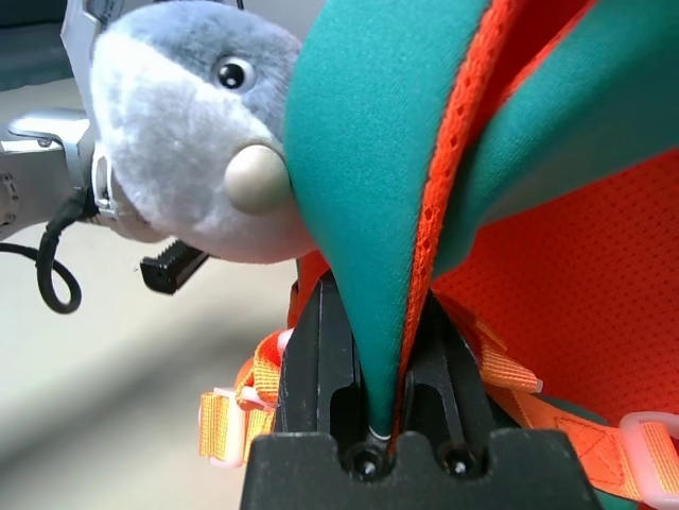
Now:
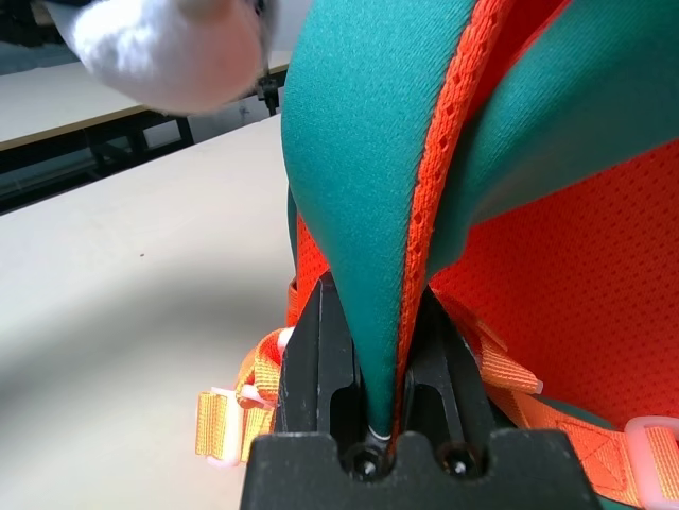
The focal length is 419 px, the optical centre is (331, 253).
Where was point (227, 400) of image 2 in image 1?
[229, 401]
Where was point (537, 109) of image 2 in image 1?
moved
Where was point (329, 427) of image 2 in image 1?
on the gripper
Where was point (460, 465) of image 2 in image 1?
on the gripper
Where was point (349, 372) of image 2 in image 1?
on the gripper
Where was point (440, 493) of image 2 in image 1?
on the gripper
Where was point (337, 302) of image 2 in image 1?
on the gripper
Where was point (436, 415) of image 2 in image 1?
on the gripper
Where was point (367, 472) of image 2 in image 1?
on the gripper
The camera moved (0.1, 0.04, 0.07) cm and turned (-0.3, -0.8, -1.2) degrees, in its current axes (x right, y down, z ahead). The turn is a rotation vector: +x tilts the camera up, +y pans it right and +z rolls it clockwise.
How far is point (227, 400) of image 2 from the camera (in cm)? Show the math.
In image 1: (229, 401)
Lens distortion: small
Corrected for the turn = (229, 401) rotated by (0.3, 0.8, 1.2) degrees = (232, 396)
Shift in x = 232 - 227 = 5 px, too small to triangulate
Estimated depth ≈ 16.9 cm
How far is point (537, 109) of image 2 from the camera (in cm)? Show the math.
In image 1: it moved, so can't triangulate
Estimated depth ≈ 6.2 cm
